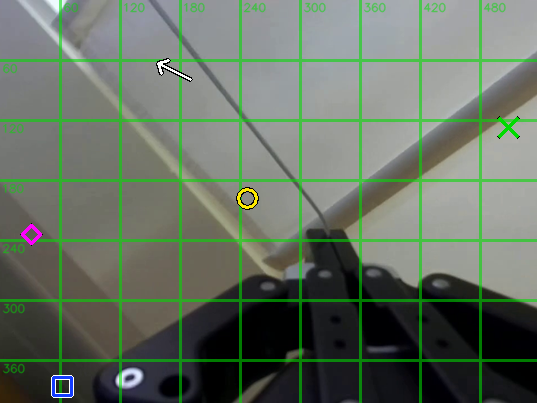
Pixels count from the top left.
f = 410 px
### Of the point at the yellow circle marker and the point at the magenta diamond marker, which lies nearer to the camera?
the point at the yellow circle marker

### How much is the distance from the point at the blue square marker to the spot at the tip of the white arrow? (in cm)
roughly 38.3 cm

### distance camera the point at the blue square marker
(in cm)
roughly 45.6 cm

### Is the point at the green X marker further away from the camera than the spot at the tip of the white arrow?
nope

